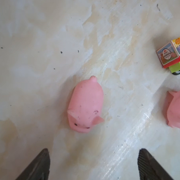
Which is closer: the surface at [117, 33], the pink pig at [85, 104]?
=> The pink pig at [85, 104] is in front.
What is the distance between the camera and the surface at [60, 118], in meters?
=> It's about 0.139 m away.
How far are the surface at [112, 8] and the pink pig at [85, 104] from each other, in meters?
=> About 0.113 m apart.
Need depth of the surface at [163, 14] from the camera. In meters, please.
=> The depth is 0.162 m.
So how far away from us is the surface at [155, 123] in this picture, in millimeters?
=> It's roughly 154 mm from the lens.
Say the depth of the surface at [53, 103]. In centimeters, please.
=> Roughly 13.9 cm.
